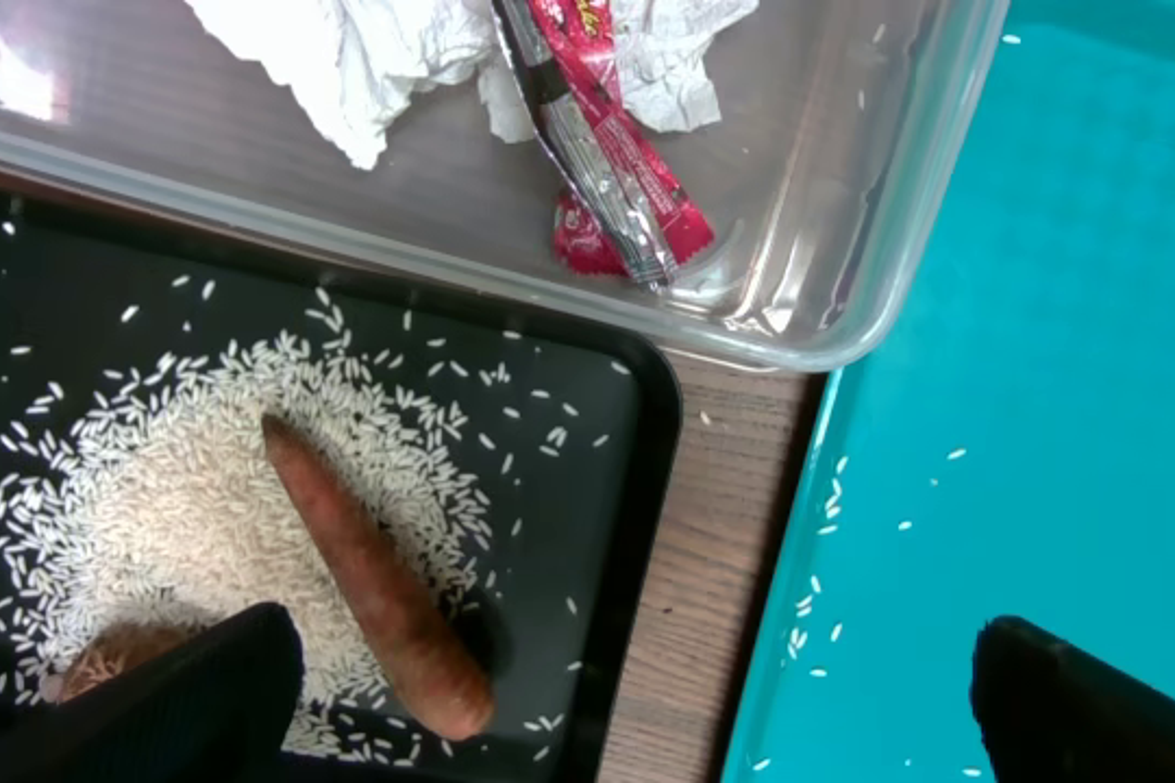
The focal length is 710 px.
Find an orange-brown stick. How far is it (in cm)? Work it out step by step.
Location: (366, 575)
Edge pixels: (264, 424), (473, 734)
Span in the image = √((473 − 264)² + (734 − 424)²) = 374 px
Actual span ≈ 12.5 cm
Distance from the camera = focal length × actual span ÷ span in the image = 710 × 12.5 ÷ 374 = 23.7 cm
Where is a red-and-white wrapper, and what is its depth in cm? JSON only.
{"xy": [605, 183], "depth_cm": 20.3}
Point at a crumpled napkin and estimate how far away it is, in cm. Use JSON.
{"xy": [357, 55], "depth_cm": 19.9}
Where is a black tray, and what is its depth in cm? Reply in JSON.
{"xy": [597, 479], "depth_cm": 25.4}
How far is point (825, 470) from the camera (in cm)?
25.6
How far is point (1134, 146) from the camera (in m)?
0.252
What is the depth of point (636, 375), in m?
0.251
